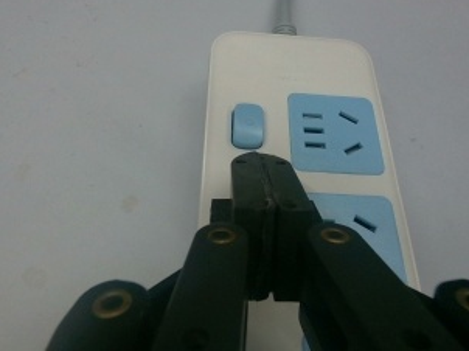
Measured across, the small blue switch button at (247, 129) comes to 1.1 cm.
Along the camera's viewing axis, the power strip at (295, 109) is 13.0 cm out.
